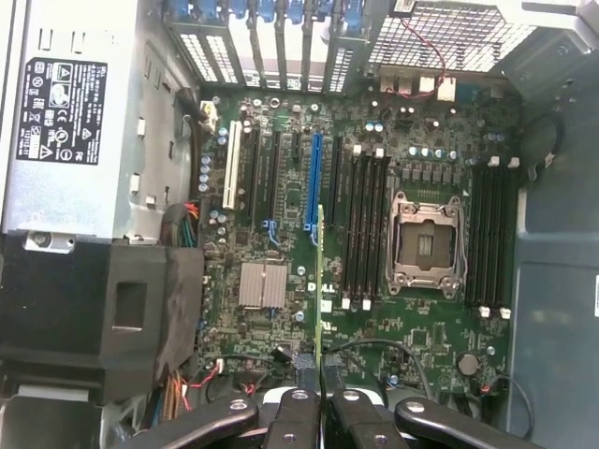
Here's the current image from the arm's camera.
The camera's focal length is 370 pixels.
Query: how wide would u say the power supply label at 59,109 is
(Unit: cm) Leave out the unit.
Result: 4.9
Query: What distance is the power supply label at 59,109 from the camera at (cm)? Leave out the unit.
Result: 22.3
